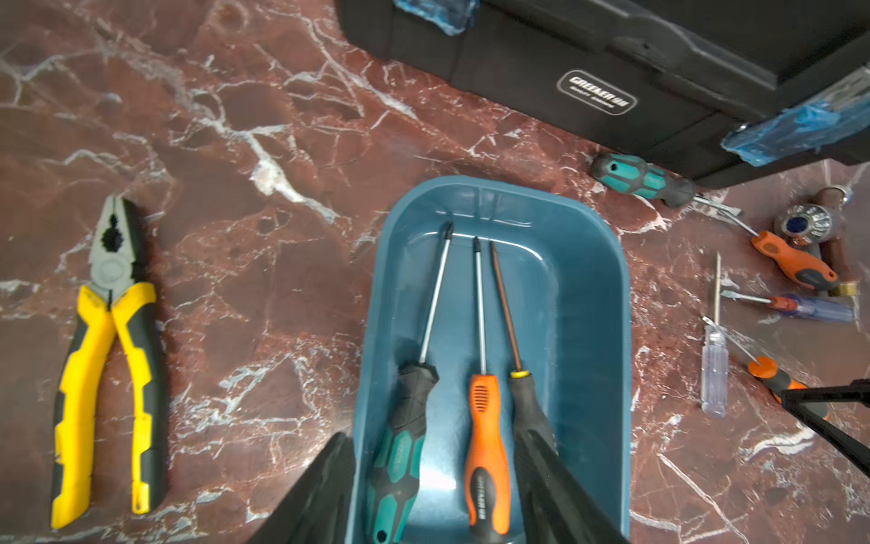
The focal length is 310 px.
to reach the shallow teal plastic storage box at (583,306) do the jaws go right? Yes or no?
Answer: yes
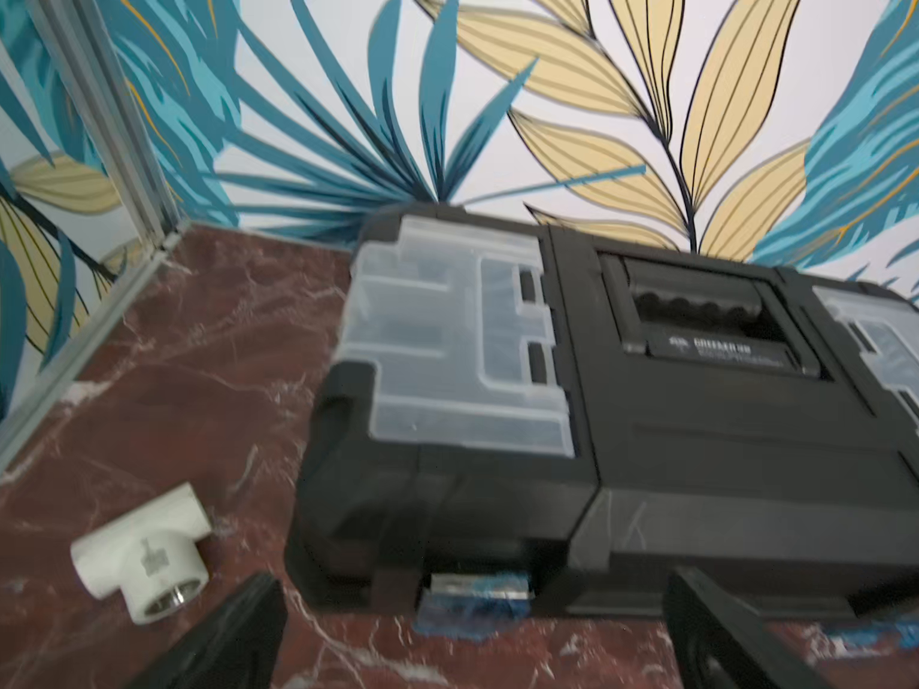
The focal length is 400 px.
to reach the black toolbox at (678,434) do the jaws go right? Yes or no?
Answer: yes
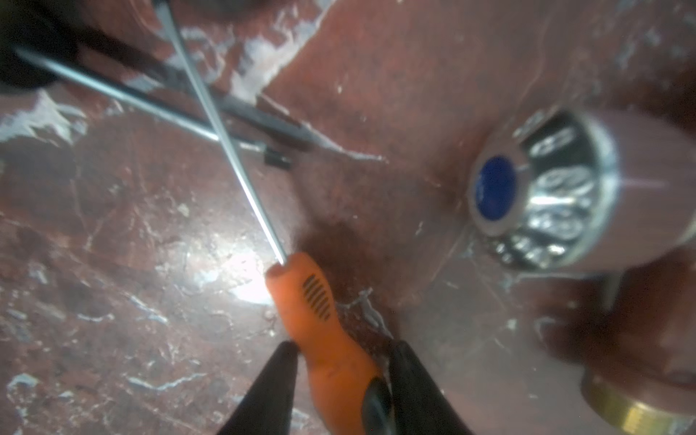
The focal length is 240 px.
to reach the blue cap at (495,189) do the jaws go right? Yes or no?
Answer: yes
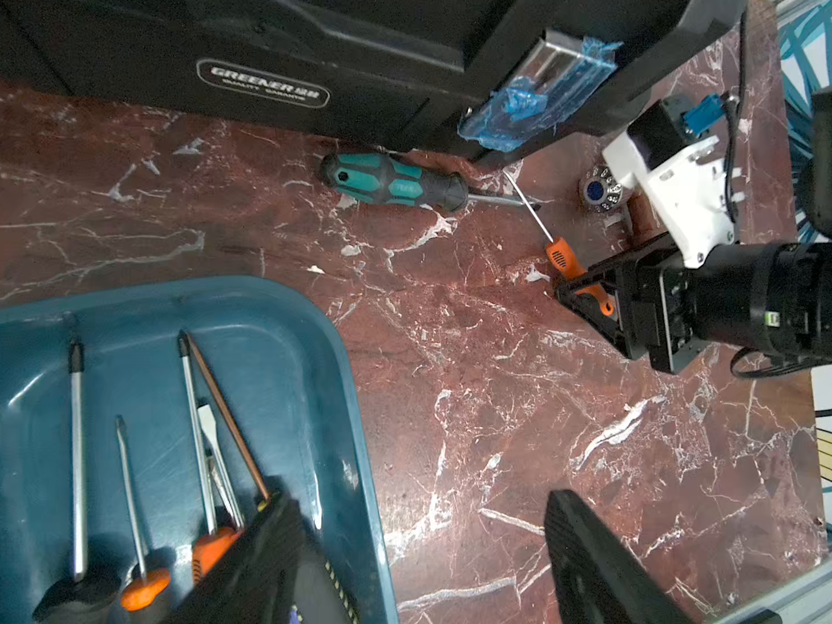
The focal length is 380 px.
to reach the orange handle at (561,256) do the jaws go right? Yes or no?
Answer: yes
